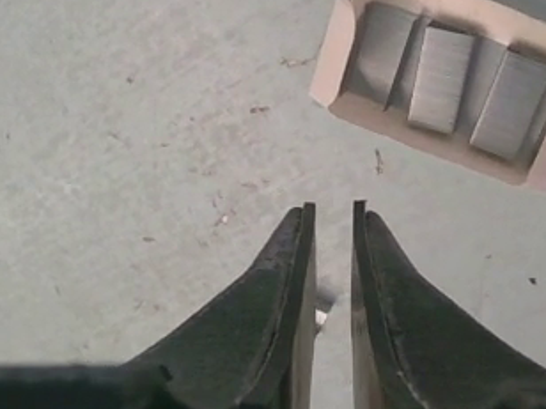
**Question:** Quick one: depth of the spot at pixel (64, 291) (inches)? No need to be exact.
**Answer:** 11

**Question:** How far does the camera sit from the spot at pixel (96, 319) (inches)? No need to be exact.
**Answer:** 11

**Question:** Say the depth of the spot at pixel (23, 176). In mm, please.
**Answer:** 264

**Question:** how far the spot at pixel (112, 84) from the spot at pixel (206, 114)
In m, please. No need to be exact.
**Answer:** 0.03

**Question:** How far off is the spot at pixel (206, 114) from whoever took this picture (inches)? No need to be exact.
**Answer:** 9

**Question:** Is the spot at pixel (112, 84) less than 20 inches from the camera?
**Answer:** yes

